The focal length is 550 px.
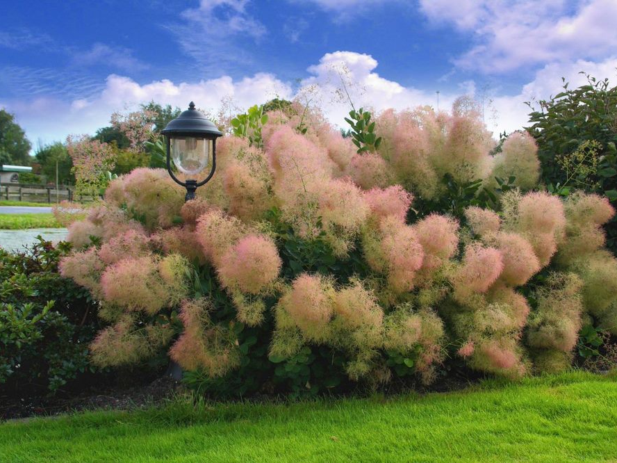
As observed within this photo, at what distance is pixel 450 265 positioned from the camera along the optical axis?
350cm

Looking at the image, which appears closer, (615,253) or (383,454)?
(383,454)

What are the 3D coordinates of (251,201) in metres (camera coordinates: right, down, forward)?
(-0.39, -0.20, 3.85)

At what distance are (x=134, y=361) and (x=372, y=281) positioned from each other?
1.69m

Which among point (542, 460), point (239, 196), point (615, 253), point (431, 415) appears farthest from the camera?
point (615, 253)

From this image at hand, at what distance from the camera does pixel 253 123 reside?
497 centimetres

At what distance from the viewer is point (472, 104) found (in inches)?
170

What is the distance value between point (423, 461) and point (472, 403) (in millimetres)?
827

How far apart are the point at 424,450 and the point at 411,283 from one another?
101cm

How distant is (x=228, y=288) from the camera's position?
3.35 m

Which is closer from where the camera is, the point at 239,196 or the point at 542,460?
the point at 542,460

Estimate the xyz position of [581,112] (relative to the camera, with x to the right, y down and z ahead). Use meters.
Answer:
(2.69, -1.17, 5.39)

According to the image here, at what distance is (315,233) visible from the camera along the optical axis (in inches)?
133

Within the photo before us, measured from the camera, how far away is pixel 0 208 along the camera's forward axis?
83.6 ft

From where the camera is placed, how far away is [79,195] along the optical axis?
17.0ft

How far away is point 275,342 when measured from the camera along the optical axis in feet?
10.8

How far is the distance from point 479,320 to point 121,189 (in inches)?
122

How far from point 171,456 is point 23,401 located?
1.89 meters

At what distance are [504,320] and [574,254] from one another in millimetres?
1208

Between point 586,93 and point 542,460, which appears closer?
point 542,460

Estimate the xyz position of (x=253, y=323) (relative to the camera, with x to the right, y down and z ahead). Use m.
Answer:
(-0.32, 0.54, 3.24)

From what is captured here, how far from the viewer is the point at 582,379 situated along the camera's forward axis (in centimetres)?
377

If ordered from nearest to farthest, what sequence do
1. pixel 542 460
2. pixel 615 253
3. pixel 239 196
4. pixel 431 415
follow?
1. pixel 542 460
2. pixel 431 415
3. pixel 239 196
4. pixel 615 253
